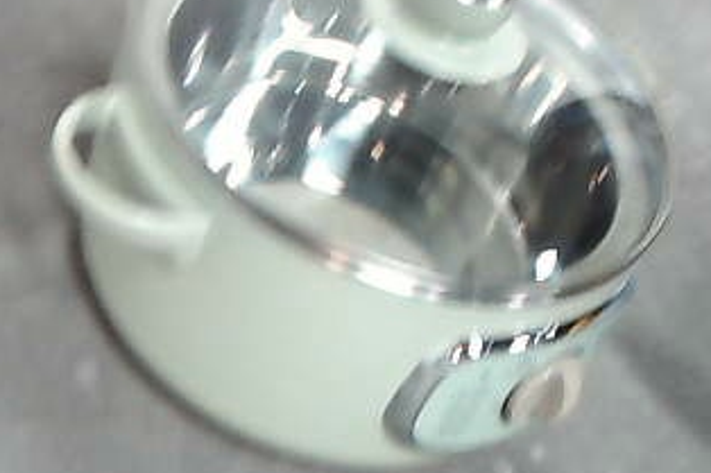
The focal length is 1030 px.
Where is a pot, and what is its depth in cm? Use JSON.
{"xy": [336, 327], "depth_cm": 36.8}
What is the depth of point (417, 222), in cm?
54.1
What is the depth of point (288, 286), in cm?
36.2
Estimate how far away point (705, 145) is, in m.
0.72
